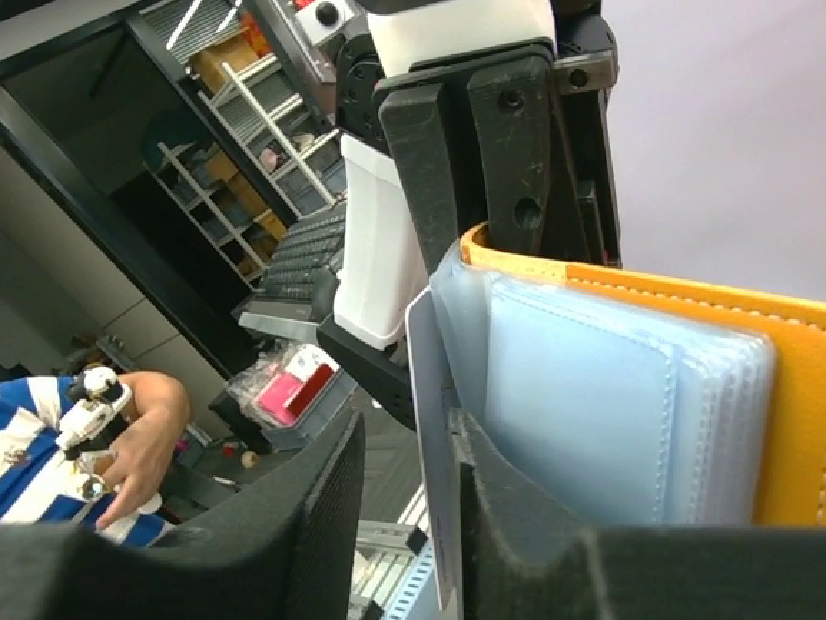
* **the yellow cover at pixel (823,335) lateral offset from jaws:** 3in to the right.
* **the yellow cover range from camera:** 4in.
